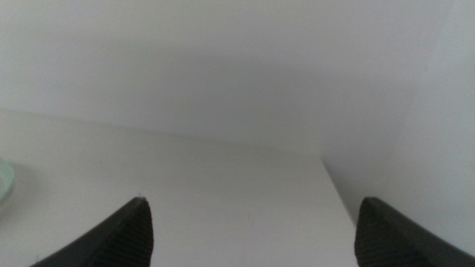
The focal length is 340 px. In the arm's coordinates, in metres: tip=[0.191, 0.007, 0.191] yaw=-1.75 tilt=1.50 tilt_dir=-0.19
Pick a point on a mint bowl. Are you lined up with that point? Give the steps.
Mint bowl: at (4, 185)
Where the gripper would land if it went straight down: below the image
Error right in the image ~ -0.252 m
Error up in the image ~ 0.246 m
Image right, in the arm's axes = (cos(yaw), sin(yaw)) = (cos(-1.75), sin(-1.75)) = (-0.178, -0.984)
Image up, in the arm's axes = (-sin(yaw), cos(yaw)) = (0.984, -0.178)
Move = error right * image right + error up * image up = -0.252 * (-0.178, -0.984) + 0.246 * (0.984, -0.178) = (0.287, 0.204) m
New position = tip + move = (0.191, 0.007) + (0.287, 0.204) = (0.478, 0.211) m
Length of the move = sqrt(0.287**2 + 0.204**2) = 0.352 m
Lined up (within 0.02 m)? 0.352 >= 0.02, so no
